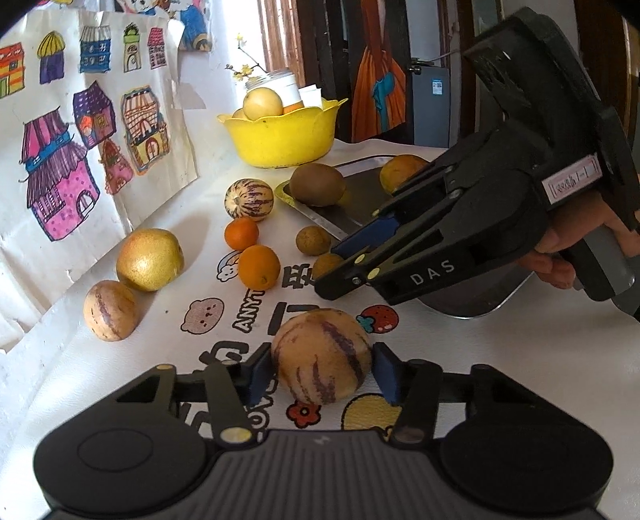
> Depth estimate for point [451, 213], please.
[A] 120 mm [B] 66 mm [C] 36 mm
A
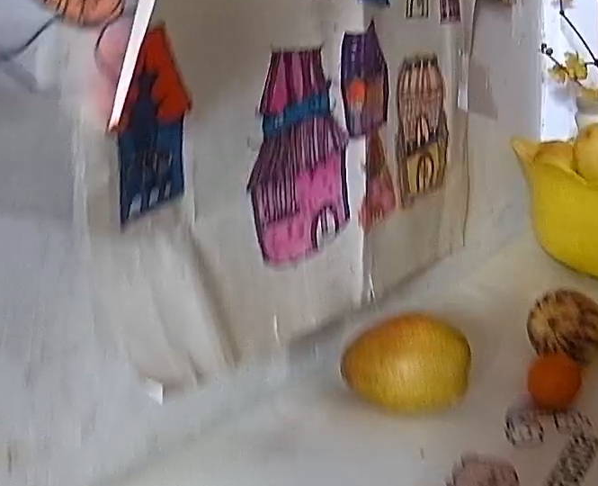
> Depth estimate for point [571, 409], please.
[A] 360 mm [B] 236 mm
A
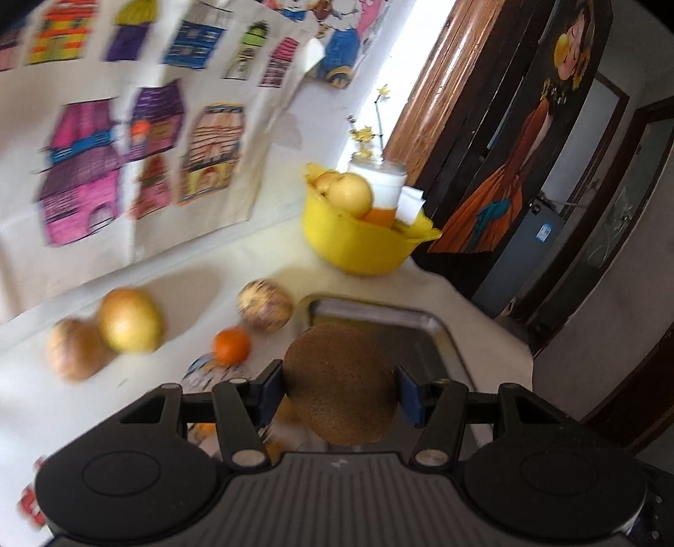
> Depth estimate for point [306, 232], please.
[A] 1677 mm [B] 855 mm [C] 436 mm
C
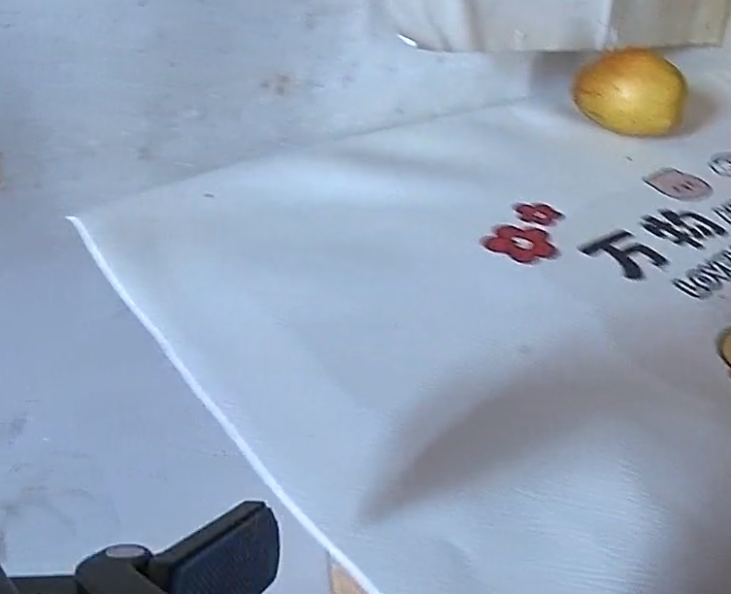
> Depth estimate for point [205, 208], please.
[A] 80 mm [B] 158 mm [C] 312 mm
C
